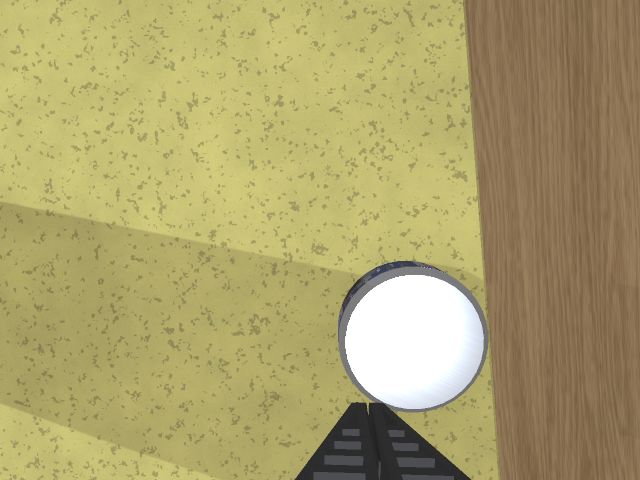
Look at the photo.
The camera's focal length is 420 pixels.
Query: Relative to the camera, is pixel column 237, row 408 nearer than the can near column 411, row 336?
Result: No.
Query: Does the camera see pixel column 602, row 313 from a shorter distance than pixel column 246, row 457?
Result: No.
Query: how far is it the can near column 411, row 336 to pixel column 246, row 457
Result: About 0.143 m.
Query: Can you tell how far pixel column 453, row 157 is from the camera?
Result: About 0.261 m.
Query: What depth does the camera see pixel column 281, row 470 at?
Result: About 0.281 m.
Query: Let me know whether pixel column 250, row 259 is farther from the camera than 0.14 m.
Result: Yes.
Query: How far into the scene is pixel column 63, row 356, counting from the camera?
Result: About 0.280 m.
